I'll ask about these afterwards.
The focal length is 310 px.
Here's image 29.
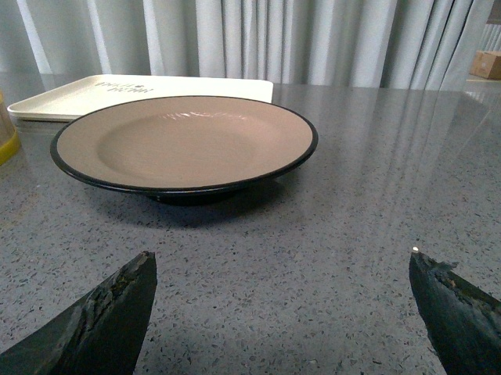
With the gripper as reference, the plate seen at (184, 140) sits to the left.
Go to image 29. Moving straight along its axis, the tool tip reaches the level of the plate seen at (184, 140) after 23.2 cm.
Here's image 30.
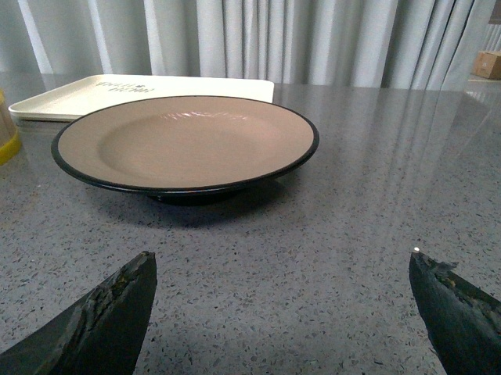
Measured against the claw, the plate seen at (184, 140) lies left.
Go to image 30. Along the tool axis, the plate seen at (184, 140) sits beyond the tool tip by 23.4 cm.
